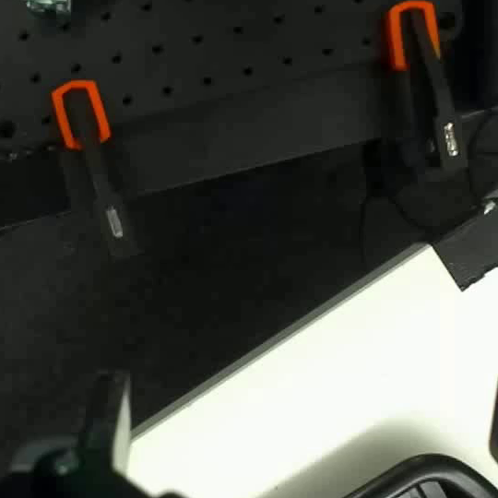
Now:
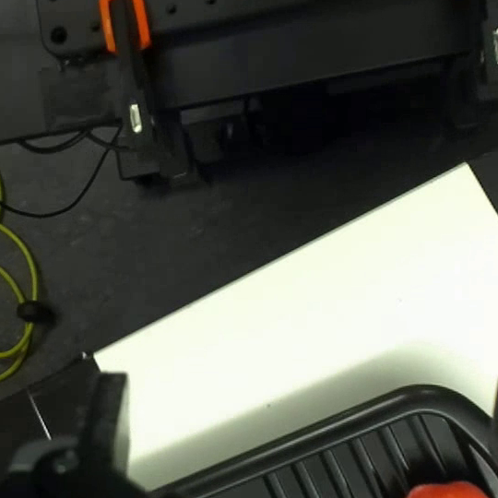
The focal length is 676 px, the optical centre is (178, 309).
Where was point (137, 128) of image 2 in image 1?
[119, 233]
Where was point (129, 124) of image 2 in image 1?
[108, 229]
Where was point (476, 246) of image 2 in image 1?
[445, 319]
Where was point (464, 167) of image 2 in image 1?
[428, 250]
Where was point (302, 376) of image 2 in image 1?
[304, 456]
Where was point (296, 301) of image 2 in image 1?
[292, 386]
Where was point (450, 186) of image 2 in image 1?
[416, 270]
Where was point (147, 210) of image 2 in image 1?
[12, 234]
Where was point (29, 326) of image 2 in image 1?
out of view
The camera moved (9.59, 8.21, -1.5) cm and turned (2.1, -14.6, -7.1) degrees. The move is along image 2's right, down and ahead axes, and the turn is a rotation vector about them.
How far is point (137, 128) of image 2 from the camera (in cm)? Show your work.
Match in image 1: (119, 233)
Lens distortion: small
Without the rotation = (119, 233) rotated by (-2.1, 14.6, 7.1) degrees = (300, 261)
Disparity in x = 300 - 137 = 163 px
Pixels from centre = 300 - 178 = 122 px
Depth = (focal length * move right - pixels from centre * move ahead) / disparity = (676 * 9.59 - 122 * (-1.5)) / 163 = (6482.84 - (-183)) / 163 = 6665.84 / 163 = 40.9 cm
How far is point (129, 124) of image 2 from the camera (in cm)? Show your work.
Match in image 1: (108, 229)
Lens distortion: small
Without the rotation = (108, 229) rotated by (-2.1, 14.6, 7.1) degrees = (290, 256)
Disparity in x = 290 - 129 = 161 px
Pixels from centre = 290 - 178 = 112 px
Depth = (focal length * move right - pixels from centre * move ahead) / disparity = (676 * 9.59 - 112 * (-1.5)) / 161 = (6482.84 - (-168)) / 161 = 6650.84 / 161 = 41.3 cm
